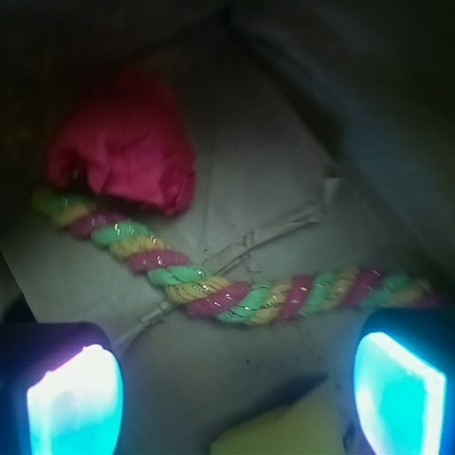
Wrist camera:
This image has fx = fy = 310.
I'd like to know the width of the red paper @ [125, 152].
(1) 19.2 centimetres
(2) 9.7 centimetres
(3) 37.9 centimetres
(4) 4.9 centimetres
4
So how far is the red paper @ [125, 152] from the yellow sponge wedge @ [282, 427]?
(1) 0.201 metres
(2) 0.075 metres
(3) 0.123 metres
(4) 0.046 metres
3
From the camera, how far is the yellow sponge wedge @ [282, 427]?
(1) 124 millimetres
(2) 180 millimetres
1
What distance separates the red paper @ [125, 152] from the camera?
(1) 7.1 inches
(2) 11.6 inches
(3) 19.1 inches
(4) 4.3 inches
4
